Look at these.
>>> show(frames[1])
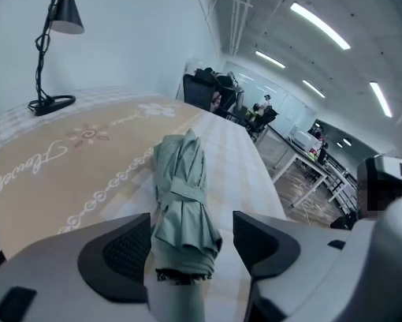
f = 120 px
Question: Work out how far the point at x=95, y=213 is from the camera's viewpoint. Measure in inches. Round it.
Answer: About 5 inches.

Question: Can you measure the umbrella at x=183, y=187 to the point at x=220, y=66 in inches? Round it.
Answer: Roughly 217 inches in a straight line.

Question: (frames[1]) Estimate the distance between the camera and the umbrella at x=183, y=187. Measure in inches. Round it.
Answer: Estimated at 5 inches.

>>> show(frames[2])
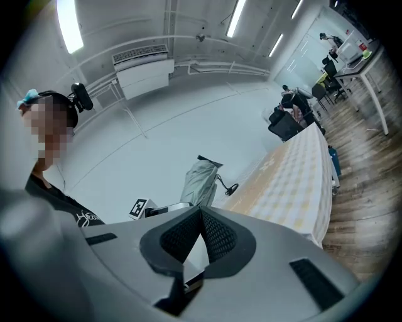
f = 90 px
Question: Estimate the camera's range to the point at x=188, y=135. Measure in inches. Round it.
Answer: It's about 56 inches away.

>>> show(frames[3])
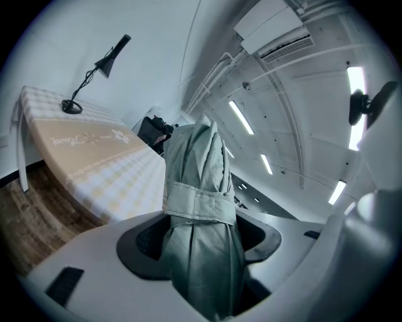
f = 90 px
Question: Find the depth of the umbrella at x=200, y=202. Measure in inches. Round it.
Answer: Roughly 3 inches.

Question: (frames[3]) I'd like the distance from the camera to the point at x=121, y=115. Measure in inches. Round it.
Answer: Roughly 48 inches.

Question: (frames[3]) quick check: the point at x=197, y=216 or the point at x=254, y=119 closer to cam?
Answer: Looks like the point at x=197, y=216.

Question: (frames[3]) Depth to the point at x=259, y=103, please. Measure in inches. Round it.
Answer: I'd estimate 92 inches.

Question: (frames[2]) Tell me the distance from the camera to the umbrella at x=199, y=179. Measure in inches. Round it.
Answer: The depth is 9 inches.

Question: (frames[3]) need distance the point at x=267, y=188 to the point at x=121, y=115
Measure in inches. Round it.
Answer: 223 inches

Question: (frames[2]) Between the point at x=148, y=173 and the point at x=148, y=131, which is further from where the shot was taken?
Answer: The point at x=148, y=131 is the farther one.

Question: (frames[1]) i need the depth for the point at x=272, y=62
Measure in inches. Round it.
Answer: I'd estimate 127 inches.

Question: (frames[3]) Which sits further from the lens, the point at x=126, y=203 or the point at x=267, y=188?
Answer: The more distant is the point at x=267, y=188.

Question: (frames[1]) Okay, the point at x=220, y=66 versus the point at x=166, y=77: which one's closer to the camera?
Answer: The point at x=166, y=77 is closest.

